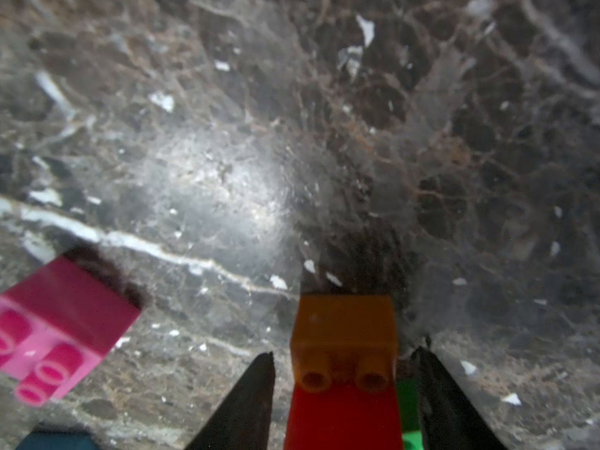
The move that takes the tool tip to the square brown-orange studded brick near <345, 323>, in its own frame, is 0.0 in right, 0.8 in up and 0.0 in back.
